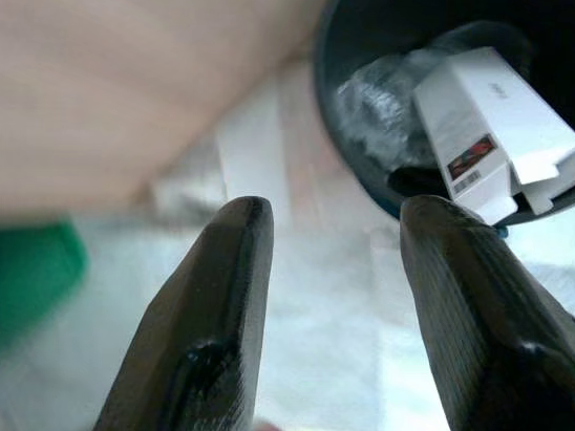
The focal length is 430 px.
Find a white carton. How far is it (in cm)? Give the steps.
Pixel: (491, 128)
Edge pixels: (446, 188), (540, 96)
Apparent span = sqrt((540 - 446)^2 + (188 - 96)^2) = 132 px
True span: about 12.3 cm
Depth = focal length * true span / apparent span = 430 * 12.3 / 132 = 40.1 cm
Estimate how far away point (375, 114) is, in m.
0.499
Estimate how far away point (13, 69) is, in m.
0.340
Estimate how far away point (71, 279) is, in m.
0.807
